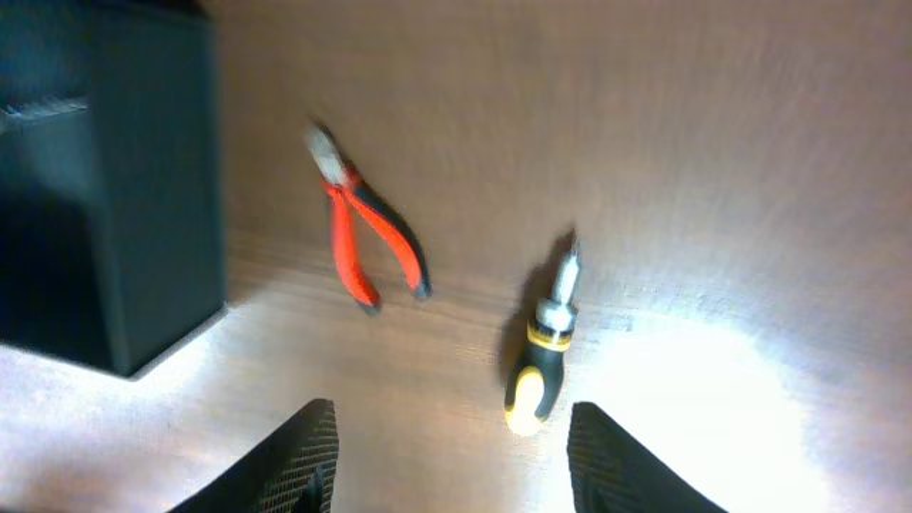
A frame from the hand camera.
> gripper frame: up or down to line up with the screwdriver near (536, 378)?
Down.
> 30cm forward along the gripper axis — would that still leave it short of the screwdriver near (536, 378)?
No.
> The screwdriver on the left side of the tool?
No.
